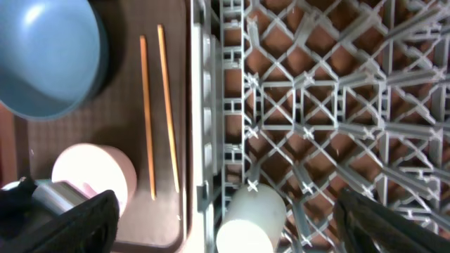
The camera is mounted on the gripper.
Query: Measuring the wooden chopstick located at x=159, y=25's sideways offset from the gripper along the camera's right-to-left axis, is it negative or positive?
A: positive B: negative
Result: A
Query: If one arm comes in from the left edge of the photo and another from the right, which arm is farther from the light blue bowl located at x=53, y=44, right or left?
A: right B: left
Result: A
